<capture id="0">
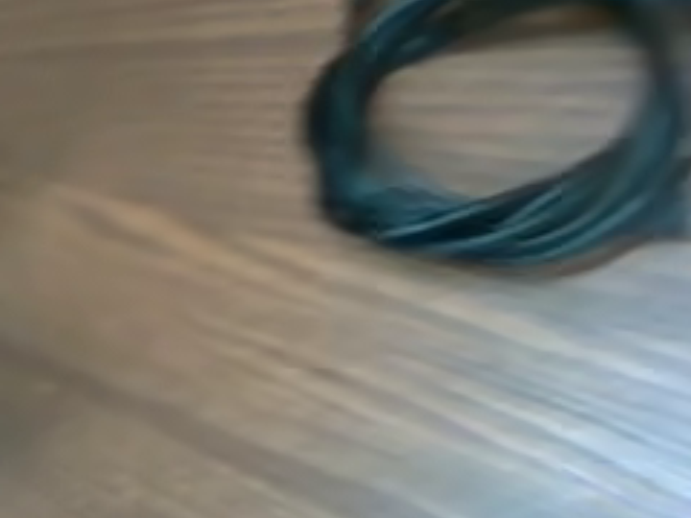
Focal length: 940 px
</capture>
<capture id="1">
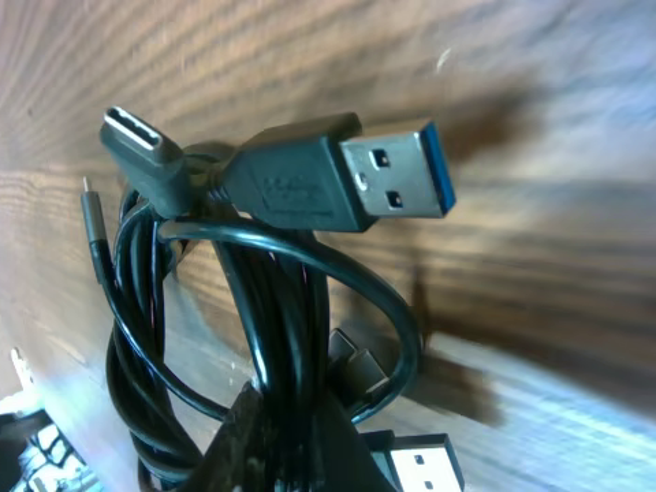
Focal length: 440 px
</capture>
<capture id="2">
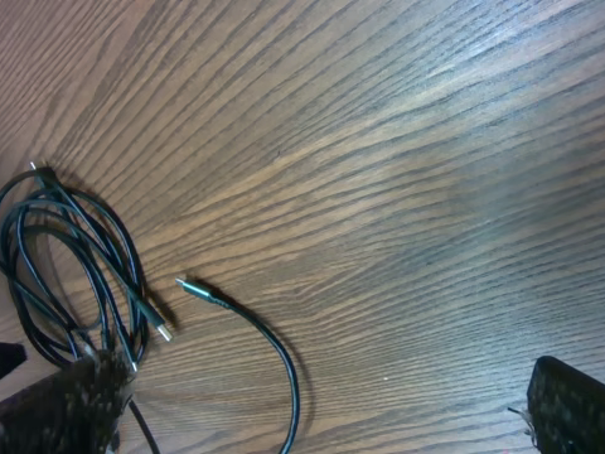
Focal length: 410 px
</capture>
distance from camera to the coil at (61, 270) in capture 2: 14.7 inches
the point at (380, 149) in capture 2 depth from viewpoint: 7.8 inches
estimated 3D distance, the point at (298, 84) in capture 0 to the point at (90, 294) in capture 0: 4.8 inches
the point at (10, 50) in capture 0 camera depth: 17.2 inches
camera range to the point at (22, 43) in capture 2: 12.1 inches
